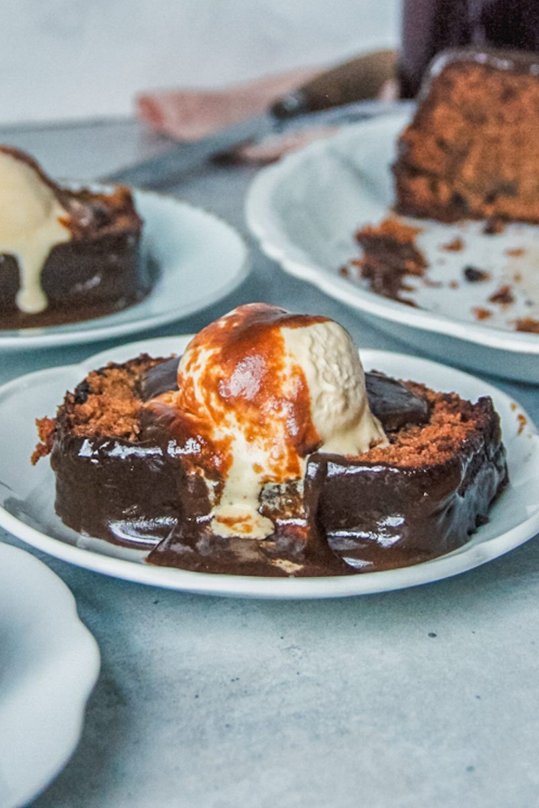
Looking at the picture, what's the actual width of the scoop of vanilla ice cream at (273, 402)? Answer: 50 millimetres
gripper aperture needed for the knife handle? Answer: 18 millimetres
How long is the loaf of cake at (272, 456)? Answer: 111 millimetres
If I'm looking through this camera, how far away is the scoop of vanilla ice cream at (273, 402)? Answer: 359 millimetres
Which is nearer to the camera, would you say: the loaf of cake at (272, 456) or the knife handle? Answer: the loaf of cake
How long would a straight line from the loaf of cake at (272, 456) to the pink cloth napkin at (231, 110) be? Answer: 431 millimetres
How far is the knife handle at (339, 85) to the scoop of vanilla ice cream at (273, 402)? Answer: 418 millimetres
